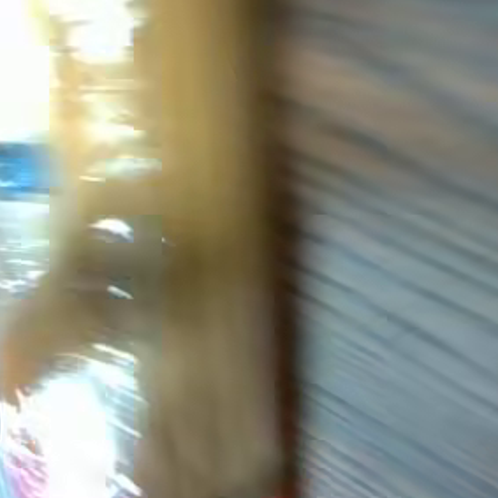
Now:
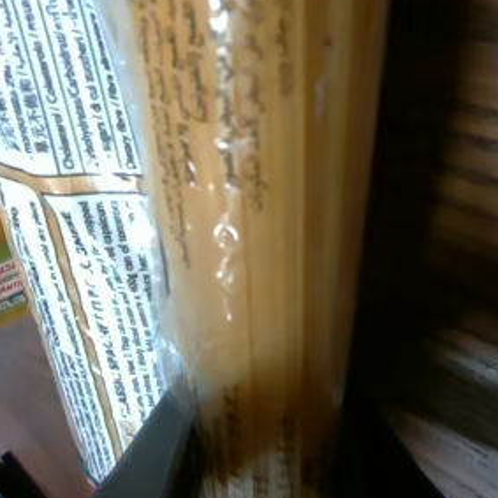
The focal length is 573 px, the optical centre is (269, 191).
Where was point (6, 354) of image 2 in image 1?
out of view
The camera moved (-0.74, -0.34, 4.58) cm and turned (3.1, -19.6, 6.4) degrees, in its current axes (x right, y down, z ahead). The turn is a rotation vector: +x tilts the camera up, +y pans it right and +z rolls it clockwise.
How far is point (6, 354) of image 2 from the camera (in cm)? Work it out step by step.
Same point in image 1: out of view, so can't triangulate
Depth by eye ≈ 27.6 cm
